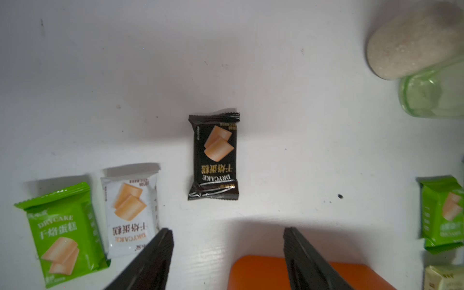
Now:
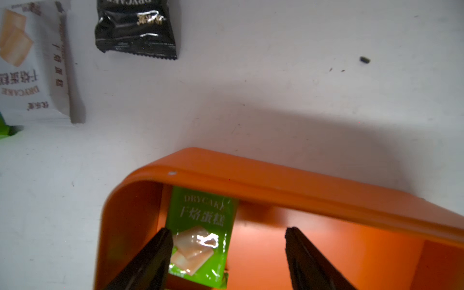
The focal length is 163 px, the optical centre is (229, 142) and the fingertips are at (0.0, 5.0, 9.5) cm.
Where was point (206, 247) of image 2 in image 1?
out of view
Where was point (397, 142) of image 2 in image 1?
[358, 238]
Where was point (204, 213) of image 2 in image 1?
out of view
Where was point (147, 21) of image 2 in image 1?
[225, 187]
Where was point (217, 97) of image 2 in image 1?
[262, 221]
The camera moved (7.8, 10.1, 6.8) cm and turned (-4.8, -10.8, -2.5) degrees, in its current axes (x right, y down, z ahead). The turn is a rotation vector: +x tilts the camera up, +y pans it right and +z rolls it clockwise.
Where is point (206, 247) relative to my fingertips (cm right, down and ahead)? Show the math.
Match in image 1: out of view, so can't triangulate
Estimated depth ≈ 10.1 cm
Right of the camera ≈ -1.4 cm
Down from the camera ≈ 6.1 cm
Offset = (right, down, depth) - fingertips = (-1.4, 6.1, 10.1) - (0.0, 5.0, 9.5) = (-1.4, 1.1, 0.6) cm
Would closing now pinch that exact spot? maybe
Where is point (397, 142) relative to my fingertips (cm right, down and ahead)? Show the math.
Match in image 1: (358, 238)
Lens distortion: small, but non-square pixels can throw off triangulation
Estimated depth ≈ 10.6 cm
Right of the camera = (x - centre x) * depth / focal length = (397 - 229) * 10.6 / 163 = 10.9 cm
Down from the camera = (y - centre y) * depth / focal length = (142 - 142) * 10.6 / 163 = 0.0 cm
Offset = (right, down, depth) - fingertips = (10.9, 0.0, 10.6) - (0.0, 5.0, 9.5) = (10.9, -5.0, 1.1) cm
Would closing now pinch that exact spot? no
